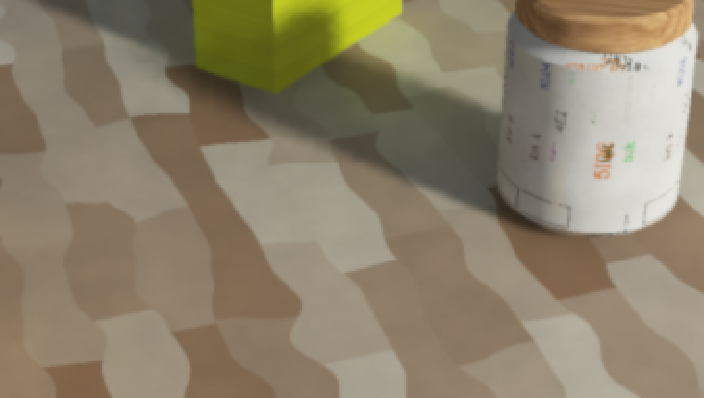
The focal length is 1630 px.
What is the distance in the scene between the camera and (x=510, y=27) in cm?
65.2

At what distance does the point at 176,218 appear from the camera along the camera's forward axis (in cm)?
67.8

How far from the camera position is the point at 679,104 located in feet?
2.119

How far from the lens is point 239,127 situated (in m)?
0.744

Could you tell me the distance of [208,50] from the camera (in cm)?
78.4

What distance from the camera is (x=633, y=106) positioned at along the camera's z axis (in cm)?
63.1

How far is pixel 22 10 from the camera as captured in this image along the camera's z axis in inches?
33.46

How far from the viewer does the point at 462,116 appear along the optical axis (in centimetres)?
75.4

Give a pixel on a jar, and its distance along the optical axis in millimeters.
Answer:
(597, 91), 627 millimeters
